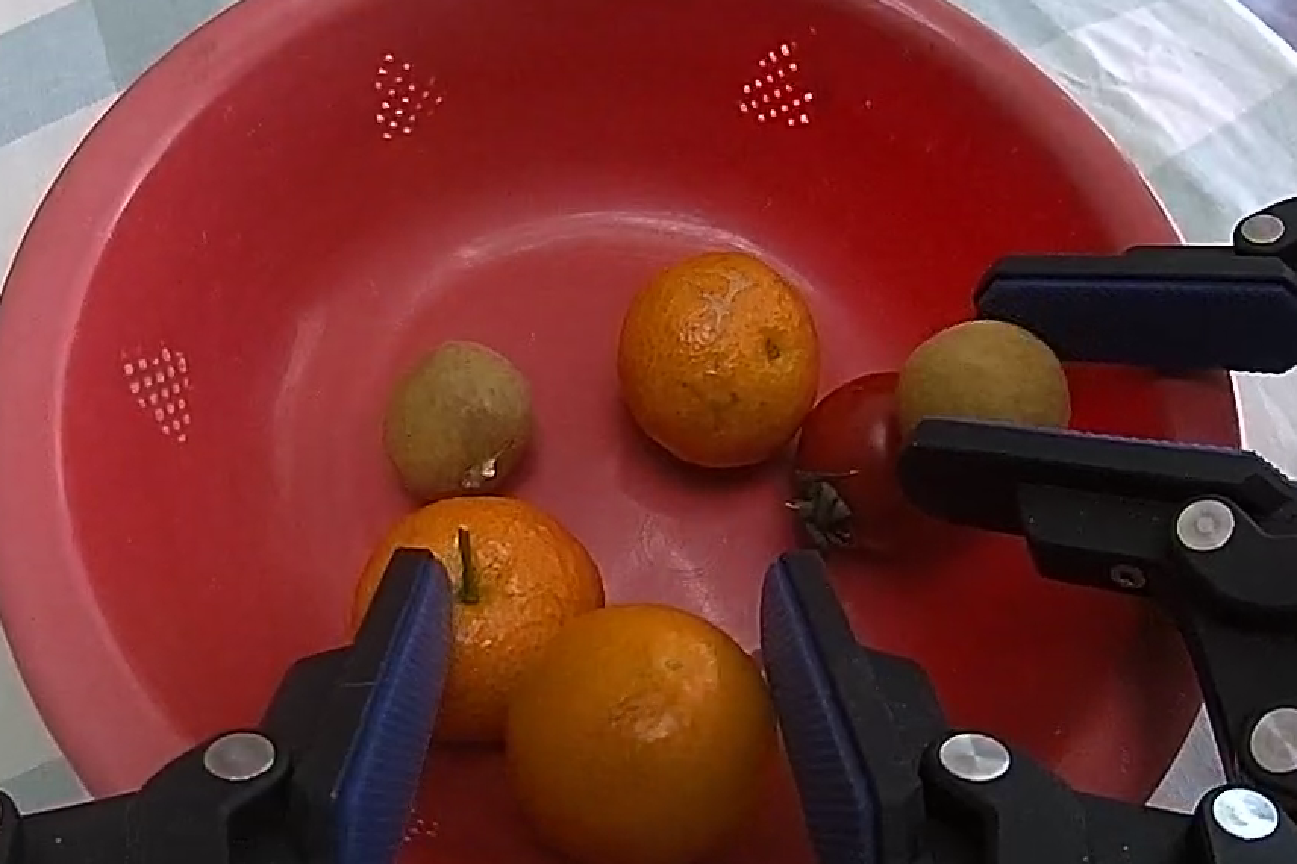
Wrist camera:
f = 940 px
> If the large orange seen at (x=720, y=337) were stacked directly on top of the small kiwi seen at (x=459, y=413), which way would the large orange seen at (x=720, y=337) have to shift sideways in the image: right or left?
left
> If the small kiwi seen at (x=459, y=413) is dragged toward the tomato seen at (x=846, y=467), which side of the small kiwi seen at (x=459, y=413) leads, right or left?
right
